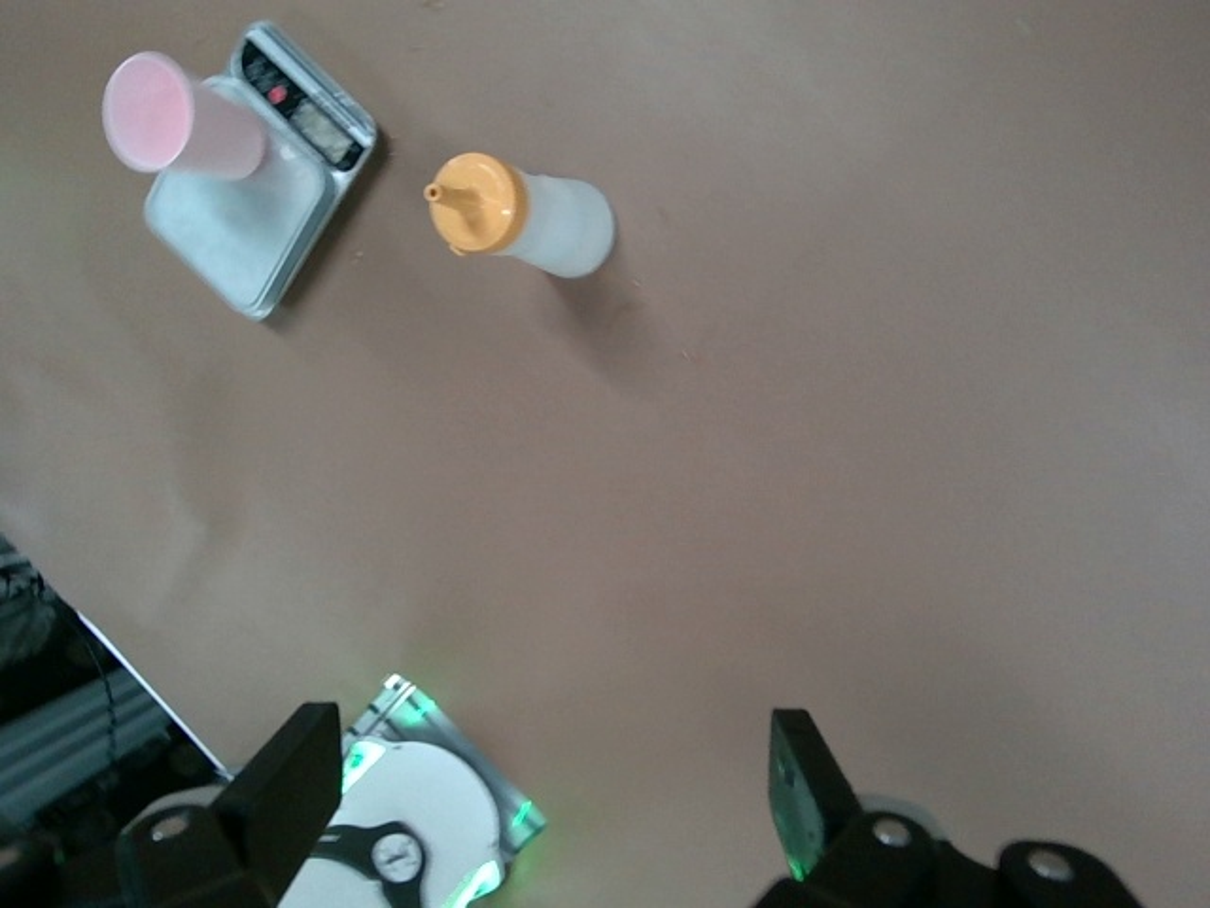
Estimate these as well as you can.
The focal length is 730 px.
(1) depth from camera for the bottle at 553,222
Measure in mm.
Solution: 452
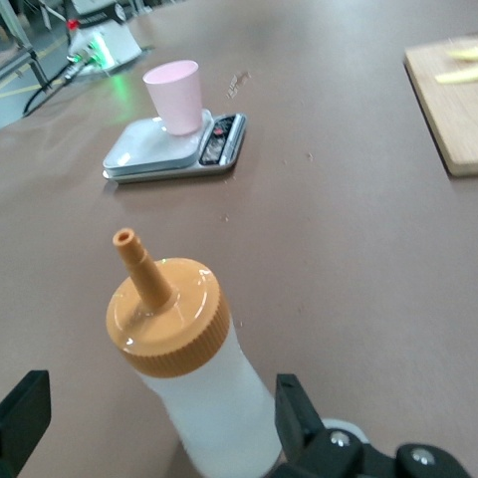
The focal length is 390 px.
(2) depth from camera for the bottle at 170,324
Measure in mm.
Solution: 152
